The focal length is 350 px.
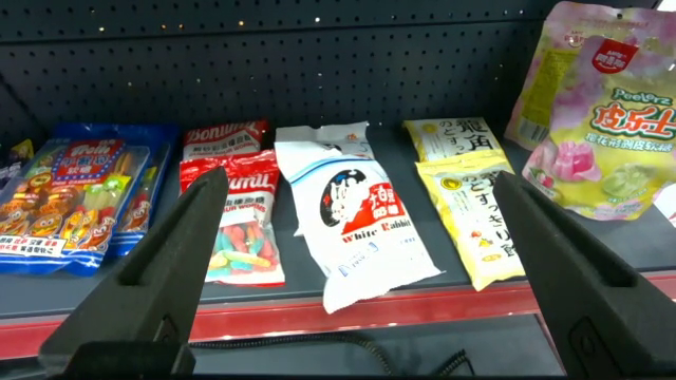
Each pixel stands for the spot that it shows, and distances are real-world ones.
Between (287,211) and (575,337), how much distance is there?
1.192ft

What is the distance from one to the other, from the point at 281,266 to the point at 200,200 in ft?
0.93

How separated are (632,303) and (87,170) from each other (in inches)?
20.33

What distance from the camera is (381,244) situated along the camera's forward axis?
354mm

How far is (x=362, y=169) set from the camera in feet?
1.28

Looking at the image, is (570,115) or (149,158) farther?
(149,158)

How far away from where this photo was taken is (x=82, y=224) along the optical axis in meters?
0.38

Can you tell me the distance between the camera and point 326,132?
0.50 metres

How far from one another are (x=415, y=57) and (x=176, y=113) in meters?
0.34

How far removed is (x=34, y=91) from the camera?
45.3 cm

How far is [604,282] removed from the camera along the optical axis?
7.9 cm

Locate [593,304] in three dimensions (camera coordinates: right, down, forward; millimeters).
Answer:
(56, 24, 76)

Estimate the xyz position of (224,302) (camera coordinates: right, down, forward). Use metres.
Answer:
(-0.116, 0.110, 0.352)

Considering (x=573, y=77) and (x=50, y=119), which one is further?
(x=50, y=119)

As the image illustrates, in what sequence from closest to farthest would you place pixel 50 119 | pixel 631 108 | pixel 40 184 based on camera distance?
1. pixel 631 108
2. pixel 40 184
3. pixel 50 119

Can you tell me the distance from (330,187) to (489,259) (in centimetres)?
18.7

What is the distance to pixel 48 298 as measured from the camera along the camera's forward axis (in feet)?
1.15

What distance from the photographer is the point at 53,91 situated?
455mm

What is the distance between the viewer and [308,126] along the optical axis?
1.675 feet

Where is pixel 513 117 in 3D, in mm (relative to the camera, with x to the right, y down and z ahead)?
(257, -113, 506)

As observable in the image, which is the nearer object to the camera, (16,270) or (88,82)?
(16,270)

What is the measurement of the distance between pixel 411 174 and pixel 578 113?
0.20m

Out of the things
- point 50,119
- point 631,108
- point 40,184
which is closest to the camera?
point 631,108
